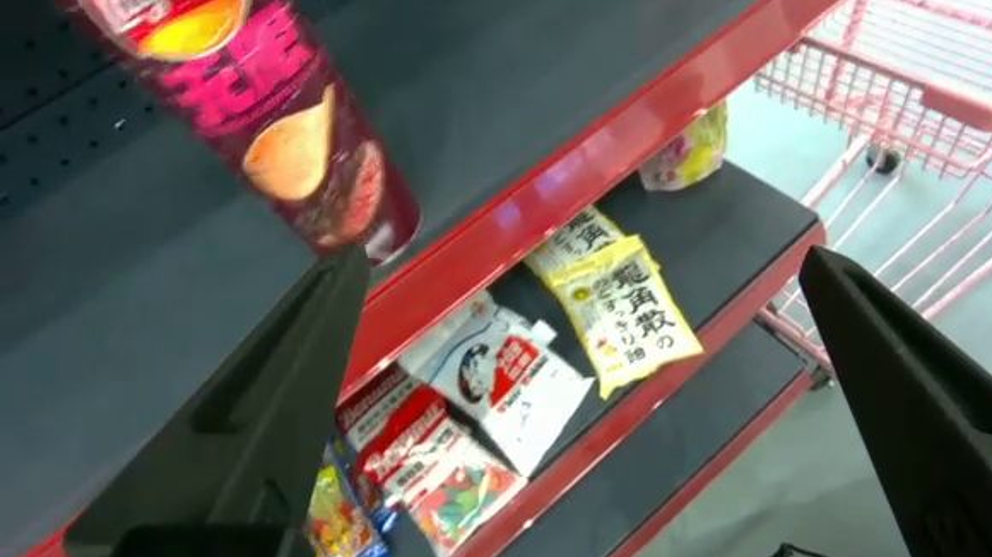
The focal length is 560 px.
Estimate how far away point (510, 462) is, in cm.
66.3
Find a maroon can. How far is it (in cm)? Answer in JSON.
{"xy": [207, 29], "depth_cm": 19.6}
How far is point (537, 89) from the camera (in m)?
0.357
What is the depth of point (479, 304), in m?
0.725
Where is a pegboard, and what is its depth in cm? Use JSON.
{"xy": [77, 108], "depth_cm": 42.9}
